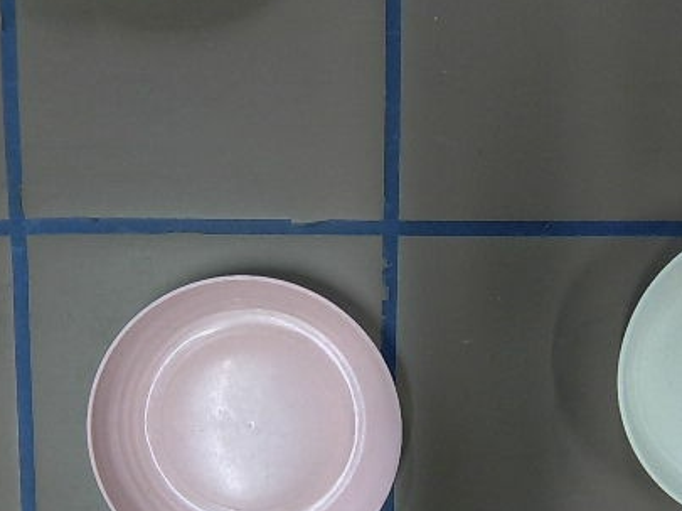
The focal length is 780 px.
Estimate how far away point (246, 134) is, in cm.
50.5
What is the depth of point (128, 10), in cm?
49.5
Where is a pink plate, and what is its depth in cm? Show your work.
Position in the image: (248, 424)
Edge pixels: (88, 430), (399, 430)
Apparent size = 399 - 88 = 311 px
Physical size ≈ 20.4 cm
Distance from the camera = focal length × physical size / apparent size = 780 × 20.4 / 311 = 51.2 cm
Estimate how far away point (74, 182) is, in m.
0.508
